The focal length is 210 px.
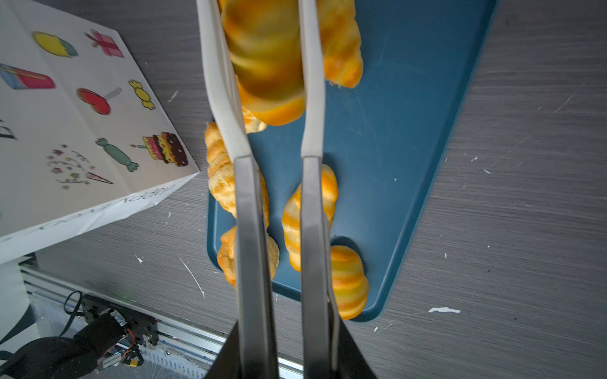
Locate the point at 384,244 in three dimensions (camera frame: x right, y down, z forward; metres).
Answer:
(0.118, 0.062, 0.264)

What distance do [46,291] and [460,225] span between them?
864 mm

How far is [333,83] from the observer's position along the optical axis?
0.764 feet

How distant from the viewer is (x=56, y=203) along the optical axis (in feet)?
0.542

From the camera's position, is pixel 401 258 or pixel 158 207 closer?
pixel 401 258

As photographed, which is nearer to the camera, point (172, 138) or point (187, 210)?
point (172, 138)

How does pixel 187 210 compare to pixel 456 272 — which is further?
pixel 187 210

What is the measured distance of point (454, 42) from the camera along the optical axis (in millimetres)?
200

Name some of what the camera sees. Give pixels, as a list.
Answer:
- croissant [262,59]

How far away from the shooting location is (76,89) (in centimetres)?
21.8

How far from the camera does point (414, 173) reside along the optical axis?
0.236 m

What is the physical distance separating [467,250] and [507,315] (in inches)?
3.51

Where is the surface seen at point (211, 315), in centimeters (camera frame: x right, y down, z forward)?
(-14.2, 21.0, 38.6)

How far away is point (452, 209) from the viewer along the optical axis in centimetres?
23.9

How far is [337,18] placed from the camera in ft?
0.617

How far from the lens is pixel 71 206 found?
0.568ft

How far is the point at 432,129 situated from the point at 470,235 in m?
0.123

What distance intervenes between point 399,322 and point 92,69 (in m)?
0.482
